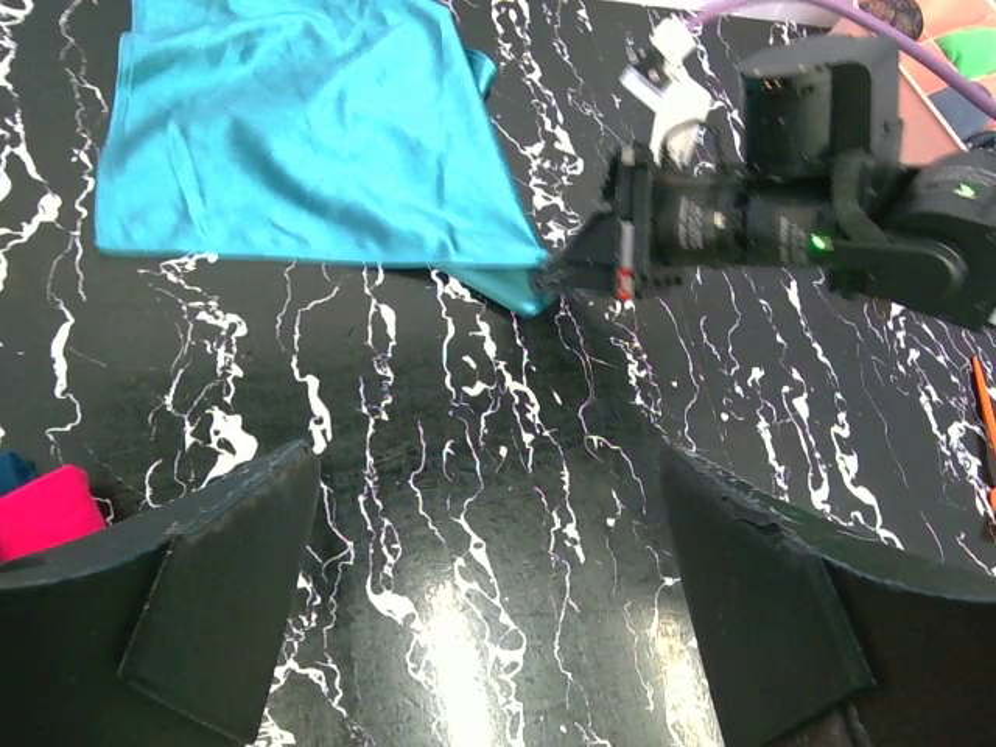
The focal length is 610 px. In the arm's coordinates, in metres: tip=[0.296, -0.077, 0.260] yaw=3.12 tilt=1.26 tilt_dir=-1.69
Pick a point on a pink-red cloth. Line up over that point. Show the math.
Pink-red cloth: at (39, 505)
Spot straight below the gripper: (378, 556)
Error right in the image ~ -0.171 m
Error up in the image ~ 0.013 m
Image right, in the arm's axes = (cos(yaw), sin(yaw)) = (cos(3.12), sin(3.12)) = (-1.000, 0.022)
Image up, in the arm's axes = (-sin(yaw), cos(yaw)) = (-0.022, -1.000)
Move = error right * image right + error up * image up = -0.171 * (-1.000, 0.022) + 0.013 * (-0.022, -1.000) = (0.171, -0.017) m
New position = tip + move = (0.296, -0.077) + (0.171, -0.017) = (0.467, -0.094) m
Distance to move = sqrt(0.171**2 + (-0.017)**2) = 0.172 m
Already lined up (within 0.02 m)? 0.172 >= 0.02, so no
